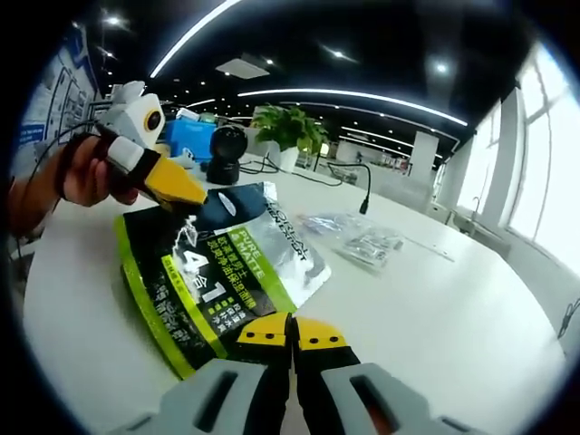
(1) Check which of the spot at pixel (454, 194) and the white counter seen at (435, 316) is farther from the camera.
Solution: The spot at pixel (454, 194)
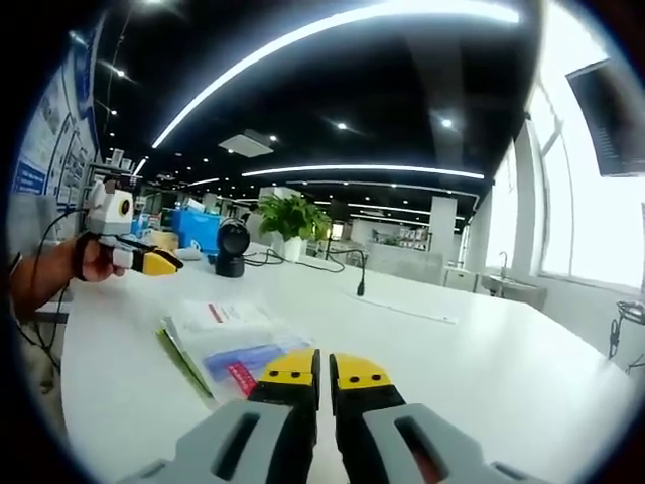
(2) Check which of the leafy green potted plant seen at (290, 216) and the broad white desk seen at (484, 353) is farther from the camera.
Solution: The leafy green potted plant
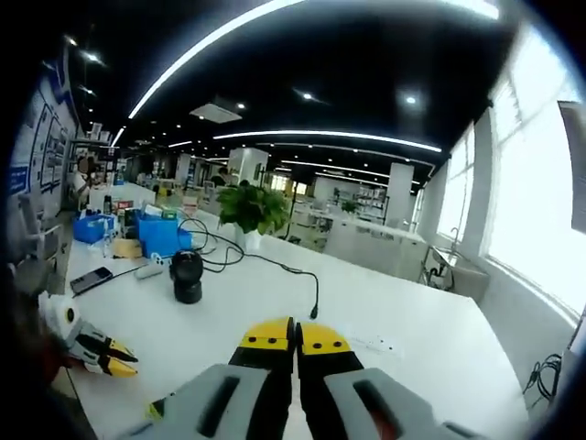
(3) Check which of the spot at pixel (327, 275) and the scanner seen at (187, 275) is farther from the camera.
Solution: The spot at pixel (327, 275)
